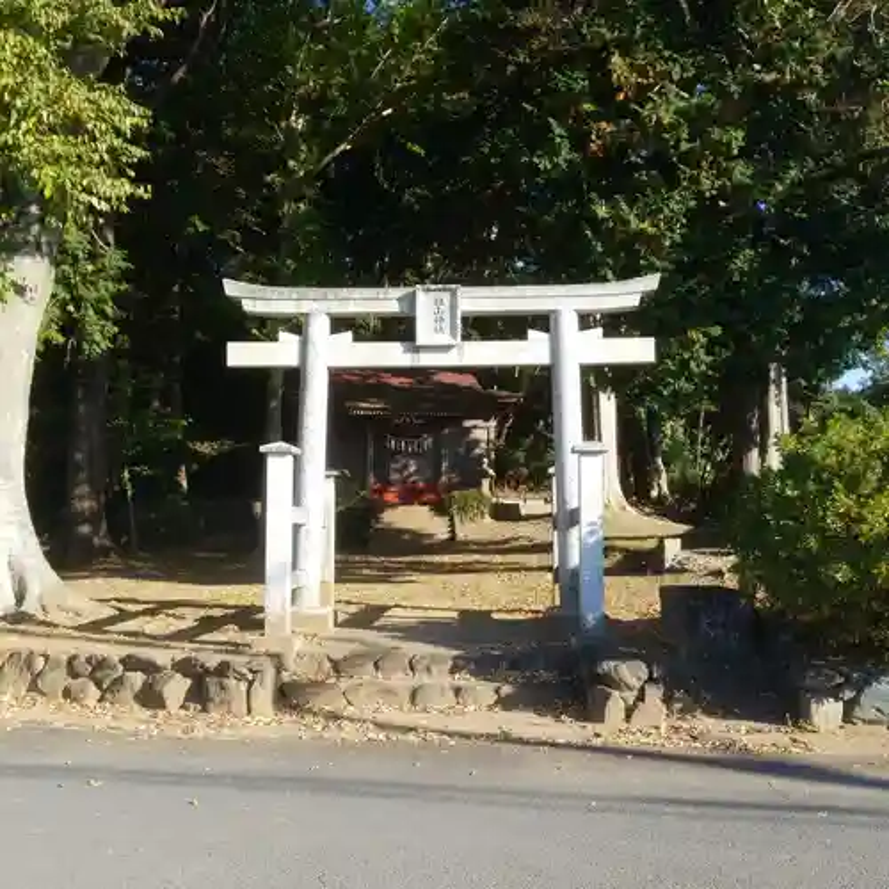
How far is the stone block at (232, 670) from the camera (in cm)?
953.9
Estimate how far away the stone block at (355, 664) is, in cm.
995.3
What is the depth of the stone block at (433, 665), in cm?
996.9
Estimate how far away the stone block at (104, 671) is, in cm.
993.0
